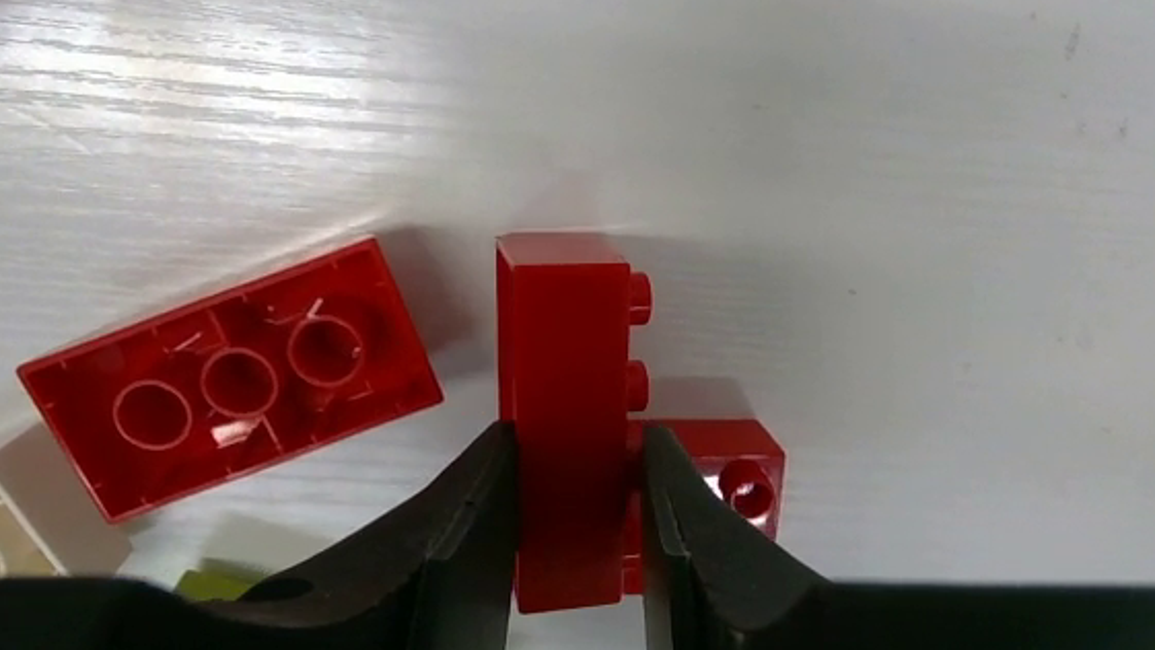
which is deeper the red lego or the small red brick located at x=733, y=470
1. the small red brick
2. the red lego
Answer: 1
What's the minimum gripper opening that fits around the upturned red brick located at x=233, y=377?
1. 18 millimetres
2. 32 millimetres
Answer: 2
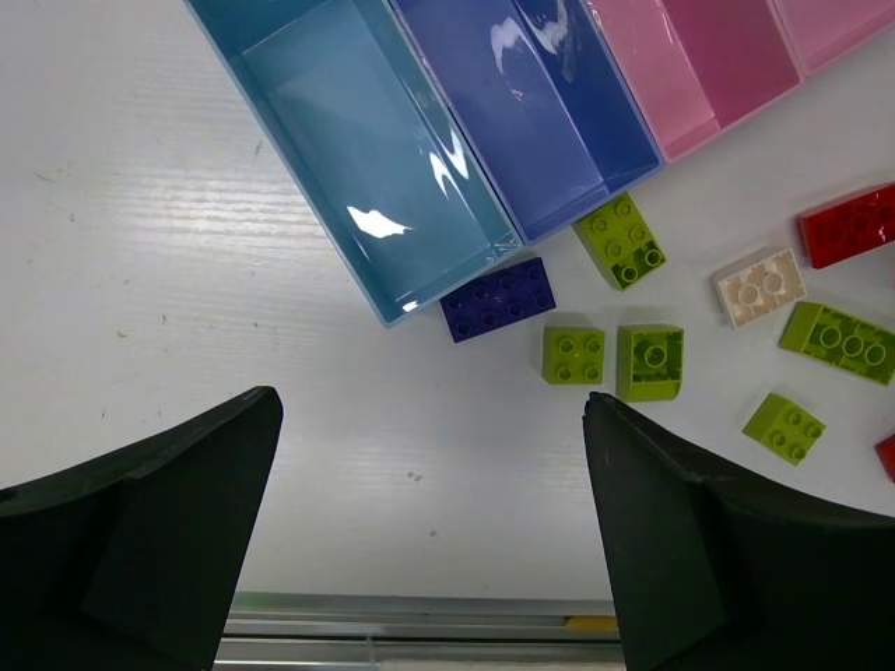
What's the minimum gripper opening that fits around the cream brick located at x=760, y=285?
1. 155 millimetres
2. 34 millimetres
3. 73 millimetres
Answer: 2
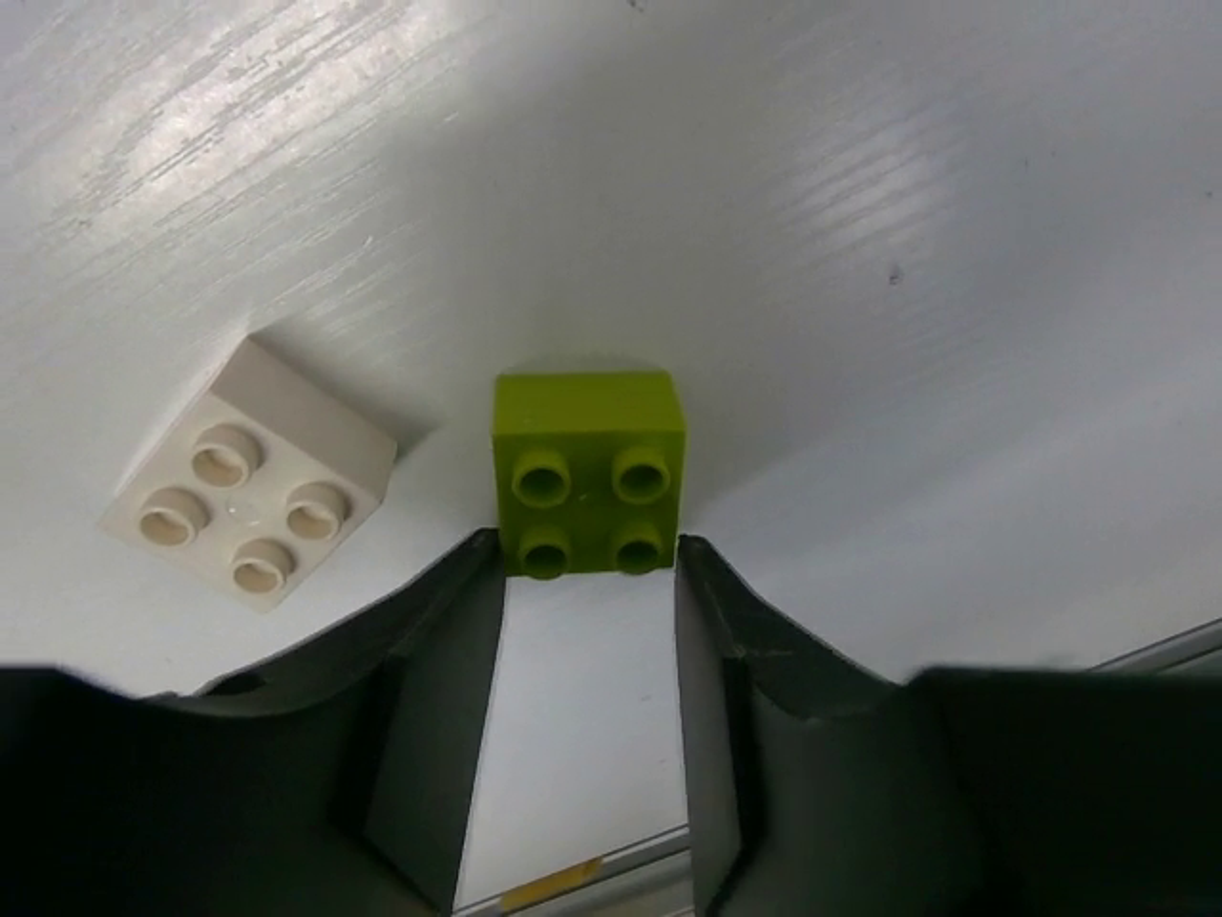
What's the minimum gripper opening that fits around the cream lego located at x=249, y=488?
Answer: 31 millimetres.
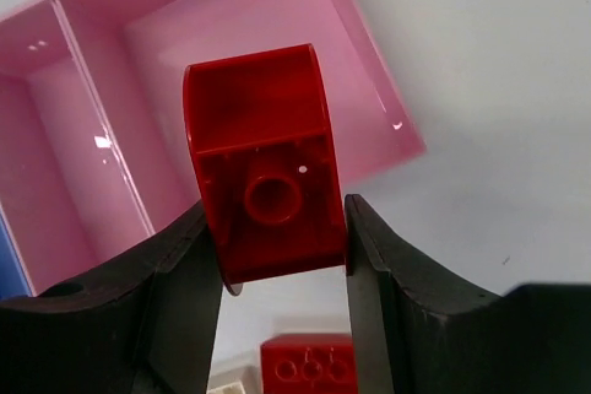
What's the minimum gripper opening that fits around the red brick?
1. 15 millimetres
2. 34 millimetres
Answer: 2
